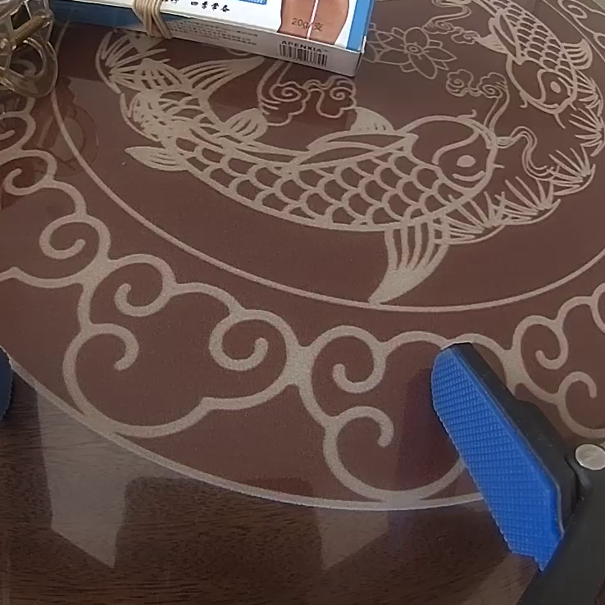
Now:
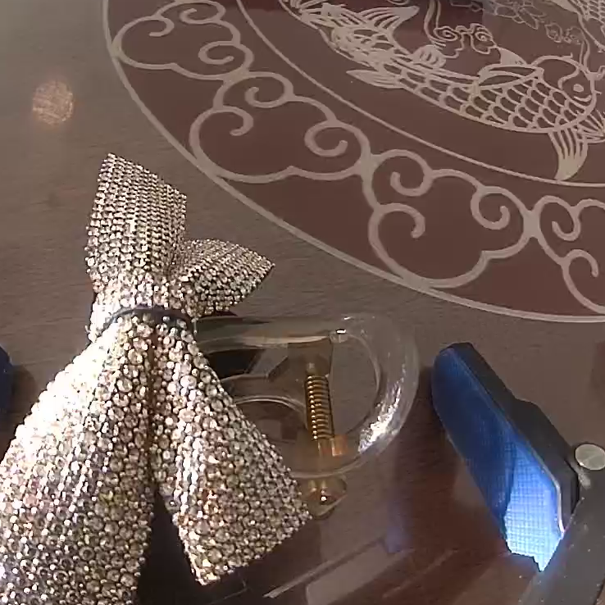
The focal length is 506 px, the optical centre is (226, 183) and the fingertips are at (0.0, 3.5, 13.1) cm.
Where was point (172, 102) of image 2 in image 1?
out of view
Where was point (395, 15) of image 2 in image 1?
[226, 70]
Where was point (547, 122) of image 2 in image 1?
[389, 215]
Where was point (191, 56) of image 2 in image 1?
out of view
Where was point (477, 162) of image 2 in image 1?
[247, 275]
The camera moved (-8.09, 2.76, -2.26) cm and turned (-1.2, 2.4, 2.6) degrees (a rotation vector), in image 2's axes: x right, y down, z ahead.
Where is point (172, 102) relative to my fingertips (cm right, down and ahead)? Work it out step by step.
Match in image 1: out of view, so can't triangulate
Depth: about 16.4 cm
Right of the camera = (x - centre x) * depth / focal length = (172 - 226) * 16.4 / 506 = -1.8 cm
Down from the camera = (y - centre y) * depth / focal length = (102 - 183) * 16.4 / 506 = -2.6 cm
Offset = (right, down, depth) - fingertips = (-1.8, -2.6, 16.4) - (0.0, 3.5, 13.1) = (-1.8, -6.1, 3.3) cm
Is that point where the fingertips would close? no
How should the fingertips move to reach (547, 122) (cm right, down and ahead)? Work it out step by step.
Match in image 1: (389, 215)
Lens distortion: too large to triangulate
Depth: about 16.2 cm
Right of the camera: about 12.1 cm
Down from the camera: about -2.3 cm
Offset = (right, down, depth) - fingertips = (12.1, -2.3, 16.2) - (0.0, 3.5, 13.1) = (12.1, -5.8, 3.1) cm
Is that point where the fingertips would close? no
